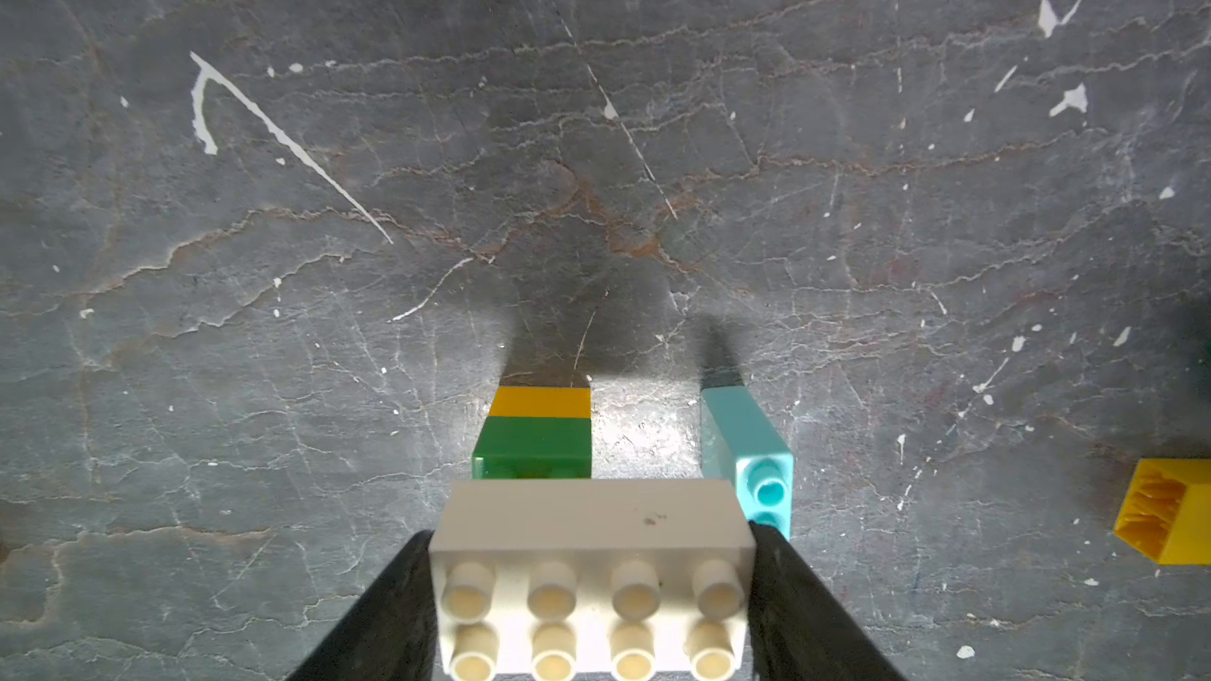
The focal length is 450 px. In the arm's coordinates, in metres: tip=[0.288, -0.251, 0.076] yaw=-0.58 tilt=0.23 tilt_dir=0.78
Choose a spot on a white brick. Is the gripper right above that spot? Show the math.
White brick: pixel (592, 570)
Where the gripper would land: (595, 560)
Gap right in the picture: about -0.001 m
Gap up in the picture: about 0.007 m (as if seen from straight overhead; perspective puts the point's pixel below the landing spot)
Picture right, in the arm's axes = (cos(yaw), sin(yaw)) = (cos(-0.58), sin(-0.58)) = (0.836, -0.548)
Picture up, in the arm's axes = (-sin(yaw), cos(yaw)) = (0.548, 0.836)
Move = gap right * picture right + gap up * picture up = -0.001 * (0.836, -0.548) + 0.007 * (0.548, 0.836) = (0.003, 0.006) m
Goal = tip + move = (0.288, -0.251) + (0.003, 0.006) = (0.291, -0.245) m
Length of the move = sqrt(0.003^2 + 0.006^2) = 0.007 m
Lined up (within 0.02 m)? 0.007 < 0.02, so yes
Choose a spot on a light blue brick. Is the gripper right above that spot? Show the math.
Light blue brick: pixel (751, 459)
Where the gripper would land: (595, 560)
Gap right in the picture: about 0.043 m
Gap up in the picture: about 0.007 m
Picture right, in the arm's axes = (cos(yaw), sin(yaw)) = (cos(-0.58), sin(-0.58)) = (0.836, -0.548)
Picture up, in the arm's axes = (-sin(yaw), cos(yaw)) = (0.548, 0.836)
Move = gap right * picture right + gap up * picture up = 0.043 * (0.836, -0.548) + 0.007 * (0.548, 0.836) = (0.040, -0.018) m
Goal = tip + move = (0.288, -0.251) + (0.040, -0.018) = (0.328, -0.269) m
Length of the move = sqrt(0.040^2 + (-0.018)^2) = 0.044 m
Lined up (within 0.02 m)? 0.044 >= 0.02, so no
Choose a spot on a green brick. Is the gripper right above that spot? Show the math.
Green brick: pixel (535, 452)
Where the gripper would land: (595, 560)
Gap right in the picture: about -0.014 m
Gap up in the picture: about 0.008 m
Picture right, in the arm's axes = (cos(yaw), sin(yaw)) = (cos(-0.58), sin(-0.58)) = (0.836, -0.548)
Picture up, in the arm's axes = (-sin(yaw), cos(yaw)) = (0.548, 0.836)
Move = gap right * picture right + gap up * picture up = -0.014 * (0.836, -0.548) + 0.008 * (0.548, 0.836) = (-0.007, 0.014) m
Goal = tip + move = (0.288, -0.251) + (-0.007, 0.014) = (0.281, -0.237) m
Length of the move = sqrt((-0.007)^2 + 0.014^2) = 0.016 m
Lined up (within 0.02 m)? 0.016 < 0.02, so yes
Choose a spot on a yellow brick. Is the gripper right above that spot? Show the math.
Yellow brick: pixel (541, 401)
Where the gripper would land: (595, 560)
Gap right in the picture: about -0.014 m
Gap up in the picture: about 0.010 m
Picture right, in the arm's axes = (cos(yaw), sin(yaw)) = (cos(-0.58), sin(-0.58)) = (0.836, -0.548)
Picture up, in the arm's axes = (-sin(yaw), cos(yaw)) = (0.548, 0.836)
Move = gap right * picture right + gap up * picture up = -0.014 * (0.836, -0.548) + 0.010 * (0.548, 0.836) = (-0.006, 0.016) m
Goal = tip + move = (0.288, -0.251) + (-0.006, 0.016) = (0.282, -0.235) m
Length of the move = sqrt((-0.006)^2 + 0.016^2) = 0.017 m
Lined up (within 0.02 m)? 0.017 < 0.02, so yes
